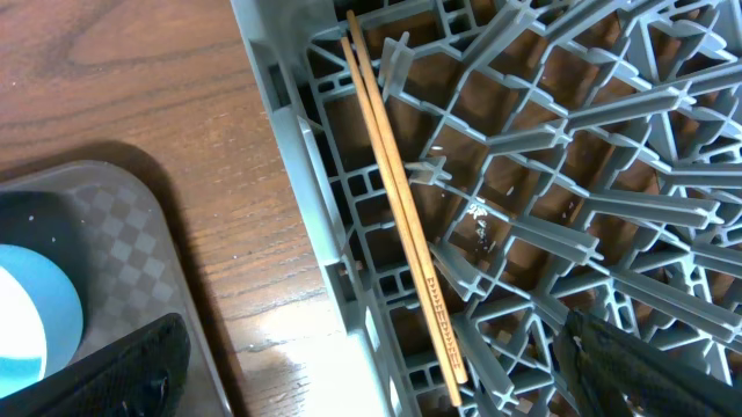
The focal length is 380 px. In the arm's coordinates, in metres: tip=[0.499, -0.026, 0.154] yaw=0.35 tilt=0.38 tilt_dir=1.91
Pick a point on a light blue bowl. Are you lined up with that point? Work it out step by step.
Light blue bowl: pixel (39, 300)
Going straight down, the gripper lands at: (367, 249)
Offset right in the image ≈ -0.192 m
Offset up in the image ≈ -0.028 m
Image right, in the arm's axes = (cos(yaw), sin(yaw)) = (cos(0.35), sin(0.35)) = (0.939, 0.343)
Image up, in the arm's axes = (-sin(yaw), cos(yaw)) = (-0.343, 0.939)
Move = offset right × image right + offset up × image up = -0.192 × (0.939, 0.343) + (-0.028) × (-0.343, 0.939) = (-0.171, -0.092) m
New position = tip + move = (0.499, -0.026) + (-0.171, -0.092) = (0.328, -0.118) m
Distance to move = √((-0.171)² + (-0.092)²) = 0.194 m
Lined up (within 0.02 m)? 0.194 ≥ 0.02, so no
